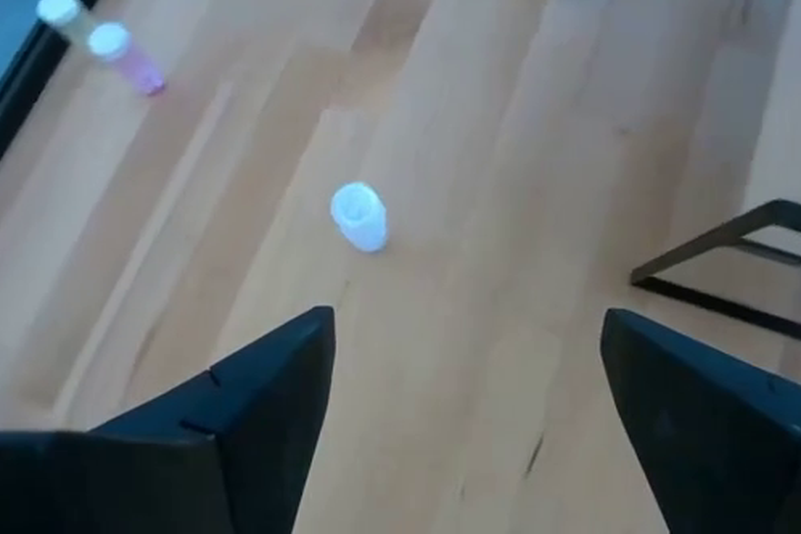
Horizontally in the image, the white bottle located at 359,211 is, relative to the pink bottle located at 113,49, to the right.
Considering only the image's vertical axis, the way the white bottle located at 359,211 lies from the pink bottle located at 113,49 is down.
